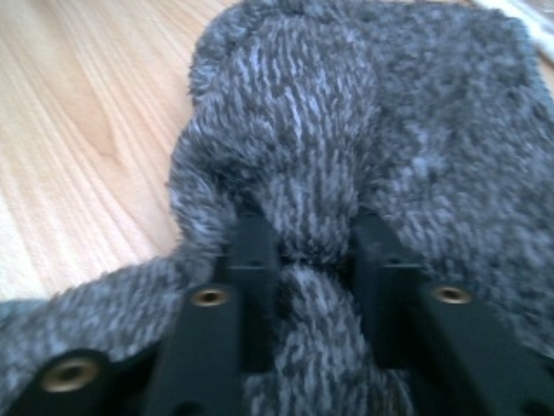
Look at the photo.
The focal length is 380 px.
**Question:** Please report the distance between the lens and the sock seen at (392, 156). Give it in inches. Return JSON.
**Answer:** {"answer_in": 4.5}

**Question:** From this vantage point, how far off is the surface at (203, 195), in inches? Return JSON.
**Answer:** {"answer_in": 3.8}

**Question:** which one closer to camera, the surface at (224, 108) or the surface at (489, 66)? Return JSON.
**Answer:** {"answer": "surface at (224, 108)"}

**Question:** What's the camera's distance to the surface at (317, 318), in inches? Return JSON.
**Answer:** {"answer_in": 3.2}

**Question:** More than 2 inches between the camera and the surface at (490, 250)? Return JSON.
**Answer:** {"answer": true}

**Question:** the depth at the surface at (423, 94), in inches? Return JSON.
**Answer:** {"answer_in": 5.2}

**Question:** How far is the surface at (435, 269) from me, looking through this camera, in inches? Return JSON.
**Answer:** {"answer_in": 3.7}

